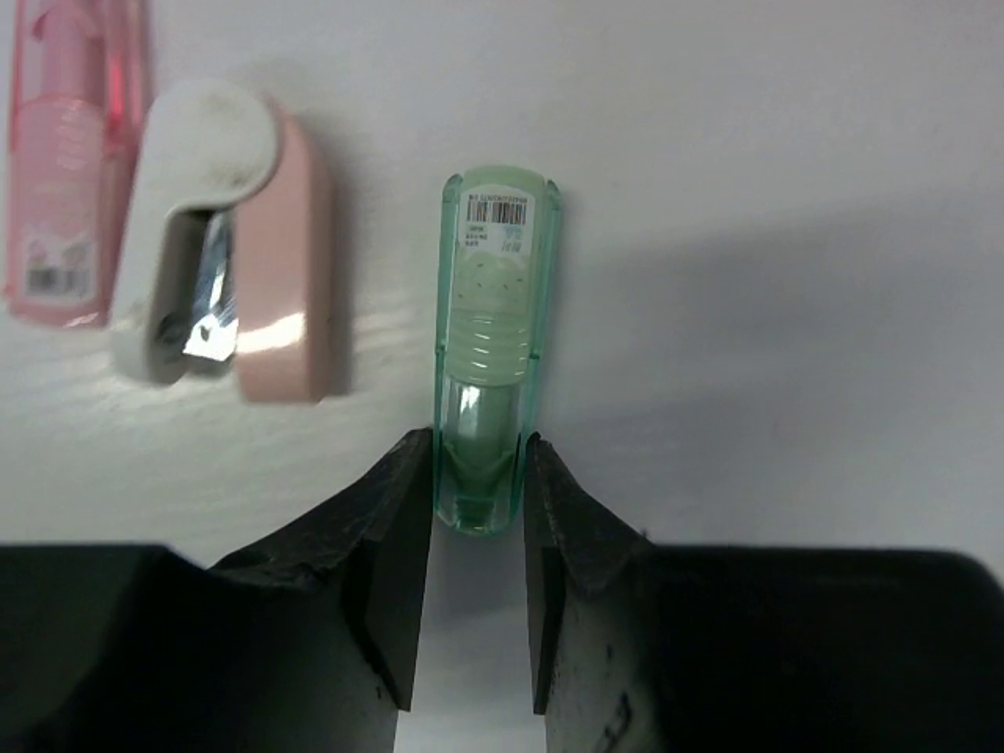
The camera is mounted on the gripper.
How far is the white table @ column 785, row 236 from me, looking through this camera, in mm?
About 151 mm.
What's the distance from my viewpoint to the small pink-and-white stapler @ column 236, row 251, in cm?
About 12.4 cm.
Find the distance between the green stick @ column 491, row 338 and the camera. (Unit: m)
About 0.139 m.
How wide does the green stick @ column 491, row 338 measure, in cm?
About 2.5 cm.
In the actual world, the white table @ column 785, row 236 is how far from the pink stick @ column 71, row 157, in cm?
About 16.5 cm.
